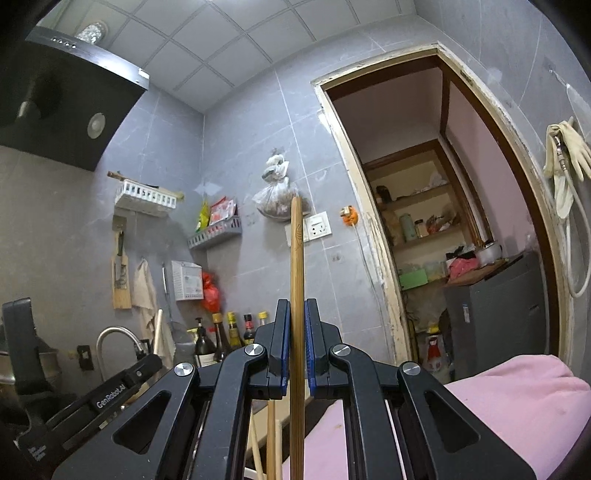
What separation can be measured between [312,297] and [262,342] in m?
0.711

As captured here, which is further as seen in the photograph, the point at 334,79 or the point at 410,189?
the point at 410,189

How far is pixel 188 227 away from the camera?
1002 millimetres

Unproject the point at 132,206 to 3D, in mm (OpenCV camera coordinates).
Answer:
(-616, -153, 702)

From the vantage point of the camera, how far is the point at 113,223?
0.652 meters

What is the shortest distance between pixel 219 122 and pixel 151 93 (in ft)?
1.623

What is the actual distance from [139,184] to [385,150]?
201.5cm

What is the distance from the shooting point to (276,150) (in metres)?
0.943

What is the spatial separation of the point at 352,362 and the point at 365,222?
0.709 meters

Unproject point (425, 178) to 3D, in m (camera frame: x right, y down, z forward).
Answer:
(1.245, -0.634, 1.815)

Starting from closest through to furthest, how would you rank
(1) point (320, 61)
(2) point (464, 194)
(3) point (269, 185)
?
1. (3) point (269, 185)
2. (1) point (320, 61)
3. (2) point (464, 194)

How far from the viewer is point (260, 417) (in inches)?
16.16

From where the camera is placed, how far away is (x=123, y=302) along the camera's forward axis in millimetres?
607

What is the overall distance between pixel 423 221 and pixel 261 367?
2100 mm

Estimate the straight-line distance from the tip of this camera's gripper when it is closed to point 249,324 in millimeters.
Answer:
764

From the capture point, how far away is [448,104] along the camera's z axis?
1.120 meters

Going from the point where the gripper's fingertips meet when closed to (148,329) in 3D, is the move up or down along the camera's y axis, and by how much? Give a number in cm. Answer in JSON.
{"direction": "down", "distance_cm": 25.6}

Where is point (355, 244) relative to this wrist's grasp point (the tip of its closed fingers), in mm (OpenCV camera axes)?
(206, -42, 608)

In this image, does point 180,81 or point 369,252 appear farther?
point 180,81

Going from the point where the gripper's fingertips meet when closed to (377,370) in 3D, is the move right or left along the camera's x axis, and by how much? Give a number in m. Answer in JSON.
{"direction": "right", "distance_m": 0.029}

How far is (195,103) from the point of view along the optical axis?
120.3 centimetres

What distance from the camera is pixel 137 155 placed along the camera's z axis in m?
0.797

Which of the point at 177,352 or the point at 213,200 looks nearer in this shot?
the point at 177,352

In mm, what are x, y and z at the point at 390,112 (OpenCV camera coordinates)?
(835, -1155, 1579)

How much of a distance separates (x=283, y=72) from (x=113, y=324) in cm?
144.5

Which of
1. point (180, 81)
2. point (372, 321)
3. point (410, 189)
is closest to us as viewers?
point (372, 321)

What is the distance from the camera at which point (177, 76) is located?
943mm
